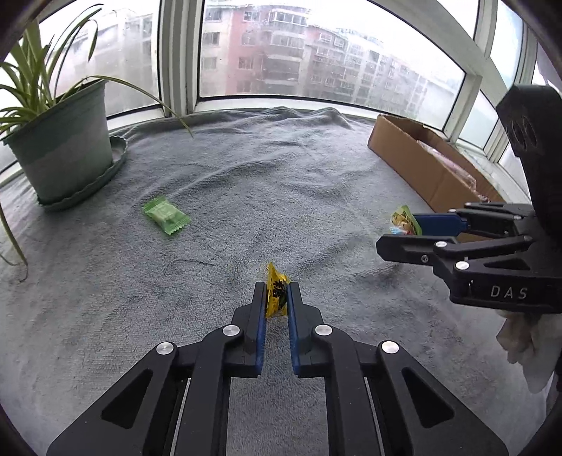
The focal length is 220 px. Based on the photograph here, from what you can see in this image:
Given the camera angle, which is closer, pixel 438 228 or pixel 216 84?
pixel 438 228

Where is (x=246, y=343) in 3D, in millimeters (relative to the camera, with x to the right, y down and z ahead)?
(-11, 41, 71)

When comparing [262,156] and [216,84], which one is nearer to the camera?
[262,156]

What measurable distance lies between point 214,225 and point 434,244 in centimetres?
15.6

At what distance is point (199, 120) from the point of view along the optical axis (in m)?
0.288

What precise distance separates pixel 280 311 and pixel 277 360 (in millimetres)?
30

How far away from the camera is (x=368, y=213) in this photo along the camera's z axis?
0.205 m

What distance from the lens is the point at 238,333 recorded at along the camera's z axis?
74mm

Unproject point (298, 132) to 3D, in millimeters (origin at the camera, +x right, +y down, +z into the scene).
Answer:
(33, -153, 303)

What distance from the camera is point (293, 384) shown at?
10.1 centimetres

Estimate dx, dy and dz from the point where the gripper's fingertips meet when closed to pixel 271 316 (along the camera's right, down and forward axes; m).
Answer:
(-0.003, 0.015, -0.009)

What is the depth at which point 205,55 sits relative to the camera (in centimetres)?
25.6

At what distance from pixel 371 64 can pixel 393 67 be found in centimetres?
7.9

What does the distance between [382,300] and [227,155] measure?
0.218m

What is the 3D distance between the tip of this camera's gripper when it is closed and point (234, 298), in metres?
0.028

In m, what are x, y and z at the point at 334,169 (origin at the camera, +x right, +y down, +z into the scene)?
(0.070, -0.078, 0.250)

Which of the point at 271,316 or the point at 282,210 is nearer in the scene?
the point at 271,316

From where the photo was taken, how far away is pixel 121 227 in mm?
152

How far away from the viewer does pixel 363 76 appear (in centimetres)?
36.9

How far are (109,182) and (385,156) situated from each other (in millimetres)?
374

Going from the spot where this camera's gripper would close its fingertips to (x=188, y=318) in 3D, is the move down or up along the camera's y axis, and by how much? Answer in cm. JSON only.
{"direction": "down", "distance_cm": 1.8}

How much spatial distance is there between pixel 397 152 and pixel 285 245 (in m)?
0.231

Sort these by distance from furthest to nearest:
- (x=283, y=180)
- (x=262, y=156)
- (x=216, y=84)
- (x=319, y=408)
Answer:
(x=216, y=84) → (x=262, y=156) → (x=283, y=180) → (x=319, y=408)

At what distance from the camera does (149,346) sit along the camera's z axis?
0.101 metres

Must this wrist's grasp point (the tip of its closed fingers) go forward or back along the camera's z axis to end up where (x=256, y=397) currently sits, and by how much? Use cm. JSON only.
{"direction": "back", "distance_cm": 3.7}

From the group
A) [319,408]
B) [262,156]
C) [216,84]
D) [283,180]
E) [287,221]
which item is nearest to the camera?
[319,408]

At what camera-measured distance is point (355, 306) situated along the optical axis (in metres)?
0.139
